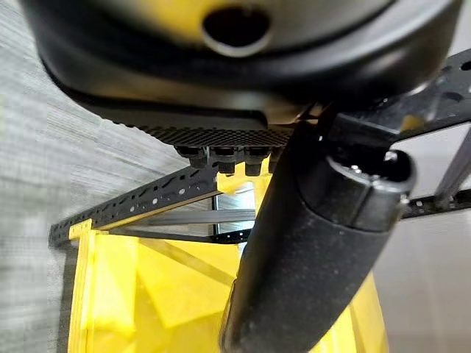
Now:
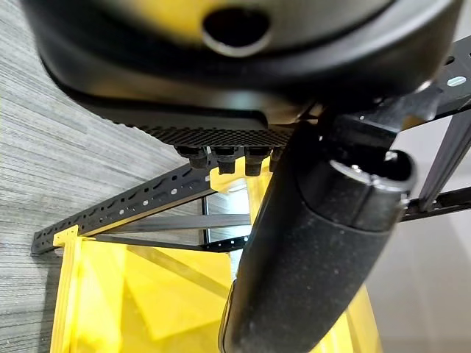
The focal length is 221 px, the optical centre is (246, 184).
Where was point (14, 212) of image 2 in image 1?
[31, 204]
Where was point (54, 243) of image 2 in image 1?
[70, 236]
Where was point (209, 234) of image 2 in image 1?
[218, 227]
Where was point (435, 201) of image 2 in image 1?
[452, 199]
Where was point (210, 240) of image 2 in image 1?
[219, 232]
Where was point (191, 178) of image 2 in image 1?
[199, 178]
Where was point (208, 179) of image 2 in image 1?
[216, 181]
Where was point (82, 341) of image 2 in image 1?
[98, 329]
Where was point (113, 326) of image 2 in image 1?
[127, 315]
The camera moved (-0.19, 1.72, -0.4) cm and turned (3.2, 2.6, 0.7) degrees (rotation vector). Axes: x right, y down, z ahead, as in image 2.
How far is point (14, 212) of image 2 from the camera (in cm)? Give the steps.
Same point in image 1: (31, 204)
Lens distortion: small
Corrected for the turn = (31, 204) rotated by (-3.2, -2.6, -0.7) degrees = (9, 221)
Shift in y = 221 - 212 = 9 px, too small to triangulate
Estimated depth ≈ 45.8 cm
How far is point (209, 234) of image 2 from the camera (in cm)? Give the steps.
Same point in image 1: (218, 227)
Lens distortion: small
Corrected for the turn = (218, 227) rotated by (-3.2, -2.6, -0.7) degrees = (208, 241)
Shift in y = 241 - 234 = 7 px, too small to triangulate
Estimated depth ≈ 84.8 cm
